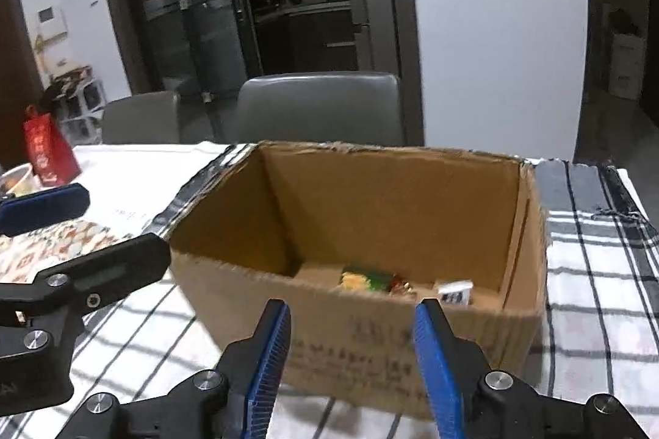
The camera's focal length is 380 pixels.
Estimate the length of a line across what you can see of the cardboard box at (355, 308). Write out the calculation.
True span: about 20.0 cm
Opposite edges: (351, 402), (363, 147)
Apparent span = sqrt((363 - 351)^2 + (402 - 147)^2) = 255 px
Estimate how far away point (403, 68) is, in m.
1.31
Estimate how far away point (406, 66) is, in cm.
129.6
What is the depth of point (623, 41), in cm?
231.0
